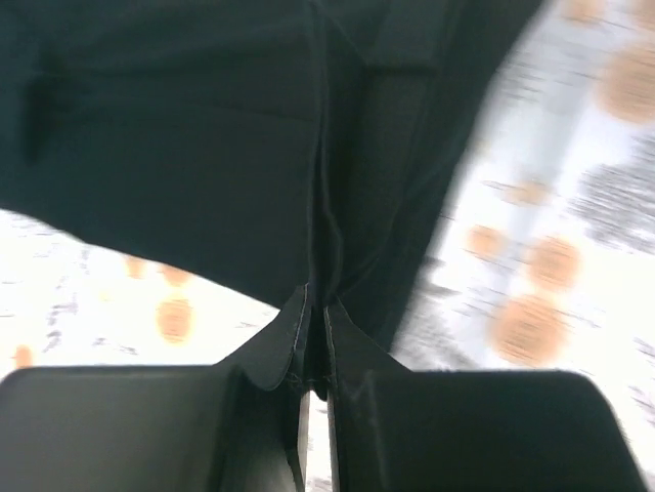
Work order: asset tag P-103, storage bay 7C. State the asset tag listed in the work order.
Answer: The asset tag listed is P-103.
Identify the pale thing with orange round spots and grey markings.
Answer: It looks like a patterned fabric, such as a sheet or blanket, spread out under the other items.
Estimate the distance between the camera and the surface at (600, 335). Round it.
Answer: 9 inches
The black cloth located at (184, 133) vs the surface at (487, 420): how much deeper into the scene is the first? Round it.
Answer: 10 inches
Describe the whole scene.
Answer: Two dark gripper fingers reach in from the bottom of the view and pinch a fold of black cloth. The cloth spreads across the upper part of the photo, over a pale surface patterned with orange and grey motifs. The background is somewhat blurry.
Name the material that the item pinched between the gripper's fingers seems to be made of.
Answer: Soft woven fabric.
